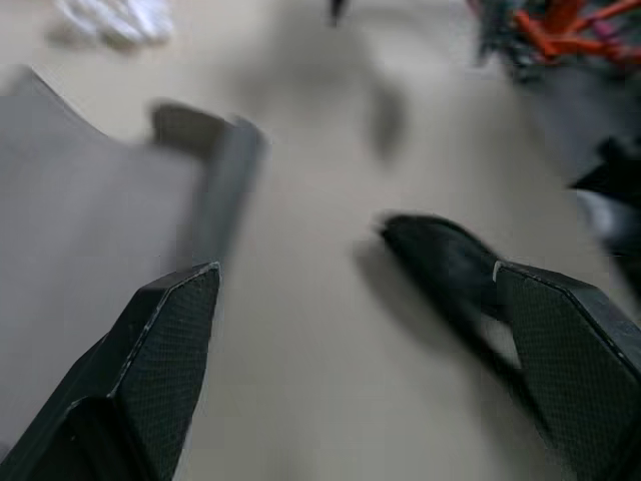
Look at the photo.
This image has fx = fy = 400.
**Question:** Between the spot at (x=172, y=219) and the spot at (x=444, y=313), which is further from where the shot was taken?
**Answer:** the spot at (x=172, y=219)

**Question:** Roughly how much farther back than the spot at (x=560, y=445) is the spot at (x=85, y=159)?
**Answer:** 128 millimeters

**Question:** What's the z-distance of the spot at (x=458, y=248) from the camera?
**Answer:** 170 millimeters

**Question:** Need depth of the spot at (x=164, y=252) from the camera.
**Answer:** 179 millimeters

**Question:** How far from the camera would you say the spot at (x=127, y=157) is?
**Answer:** 205 millimeters

